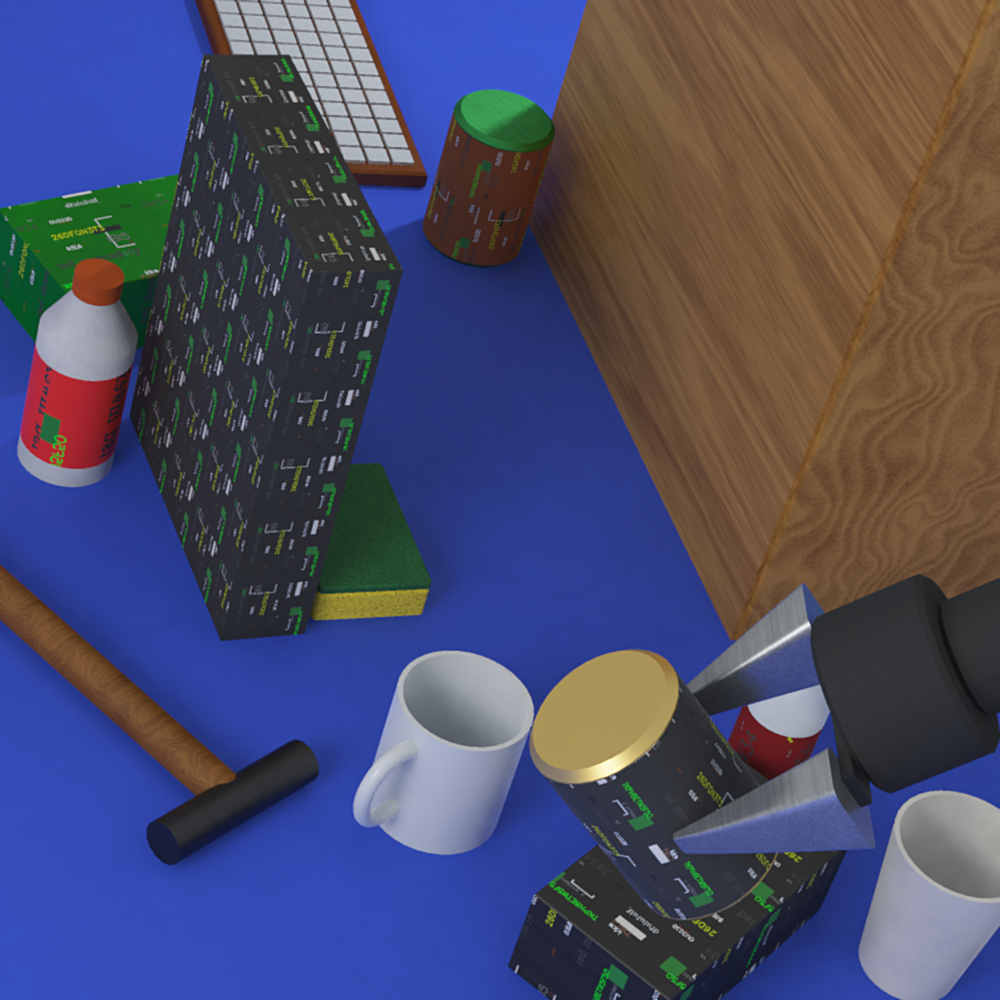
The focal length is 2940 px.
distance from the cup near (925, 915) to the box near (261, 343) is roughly 0.5 m
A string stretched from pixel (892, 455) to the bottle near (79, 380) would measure 0.5 m.
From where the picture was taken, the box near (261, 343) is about 1.7 m away.
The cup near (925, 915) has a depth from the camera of 1.6 m.
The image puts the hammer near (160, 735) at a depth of 1.7 m.
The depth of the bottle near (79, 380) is 1.8 m.
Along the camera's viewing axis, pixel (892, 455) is 1.8 m out.
